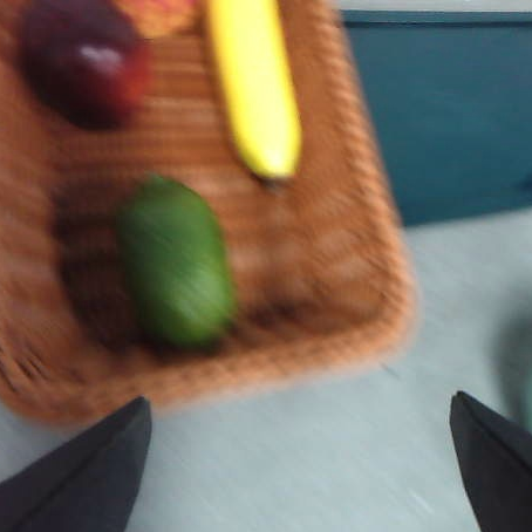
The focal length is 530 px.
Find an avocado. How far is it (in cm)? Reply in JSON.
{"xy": [175, 261], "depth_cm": 23.8}
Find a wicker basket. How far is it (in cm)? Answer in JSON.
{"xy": [376, 294], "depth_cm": 27.9}
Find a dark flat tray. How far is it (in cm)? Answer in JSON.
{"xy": [470, 111], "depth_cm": 39.8}
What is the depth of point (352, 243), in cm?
29.2
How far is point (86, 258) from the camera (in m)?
0.280
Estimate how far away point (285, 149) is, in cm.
29.4
